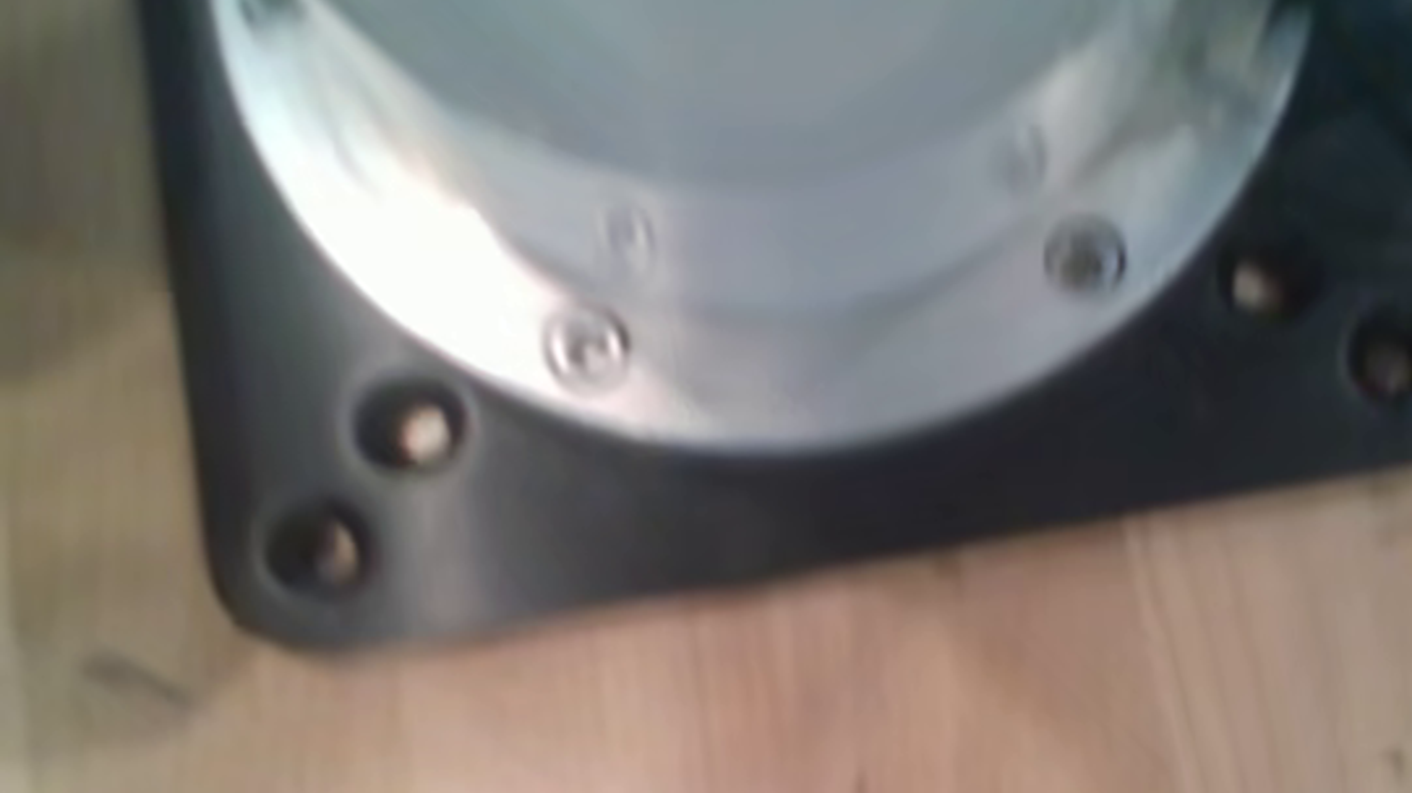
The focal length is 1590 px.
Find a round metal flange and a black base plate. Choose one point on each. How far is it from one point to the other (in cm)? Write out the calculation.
Round metal flange: at (698, 233), depth ≈ 11.8 cm
Black base plate: at (1209, 400), depth ≈ 16.4 cm
Difference across the image ≈ 4.9 cm
Depth difference = 16.4 - 11.8 = 4.6 cm
Total distance = sqrt(difference across the image^2 + depth difference^2) = sqrt(4.9^2 + 4.6^2) = 6.7 cm
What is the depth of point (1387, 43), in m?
0.163
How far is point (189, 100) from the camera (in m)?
0.185
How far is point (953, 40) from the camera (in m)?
0.091
